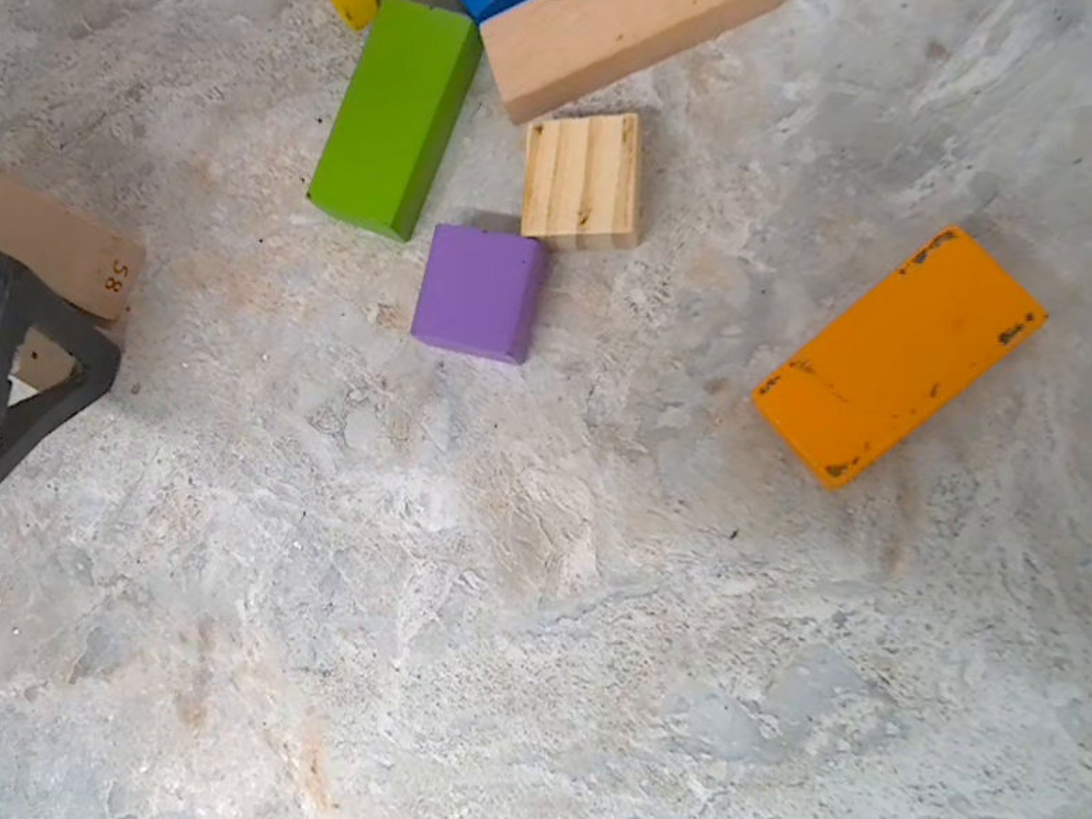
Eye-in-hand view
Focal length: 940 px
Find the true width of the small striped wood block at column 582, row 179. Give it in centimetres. about 3.0 centimetres
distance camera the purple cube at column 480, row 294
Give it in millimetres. about 251 millimetres
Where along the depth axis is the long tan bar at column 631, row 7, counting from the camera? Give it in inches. about 9.7 inches
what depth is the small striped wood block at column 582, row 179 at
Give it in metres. about 0.246 metres
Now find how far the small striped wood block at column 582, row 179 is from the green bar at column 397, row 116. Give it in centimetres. about 5.7 centimetres
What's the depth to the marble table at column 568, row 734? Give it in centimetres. about 24.3 centimetres
